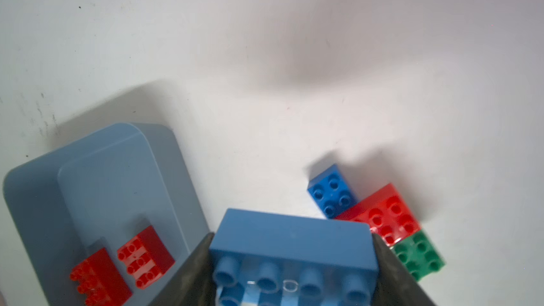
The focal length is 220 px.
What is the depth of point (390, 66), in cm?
18.8
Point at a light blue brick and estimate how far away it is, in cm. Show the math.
Location: (294, 240)
Endpoints: (211, 258), (377, 276)
Size in the image = sqrt((377 - 211)^2 + (276 - 258)^2) = 167 px
Real size ≈ 6.0 cm
Distance = focal length * real size / size in the image = 220 * 6.0 / 167 = 7.9 cm
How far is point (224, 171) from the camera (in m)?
0.223
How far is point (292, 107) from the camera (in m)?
0.205
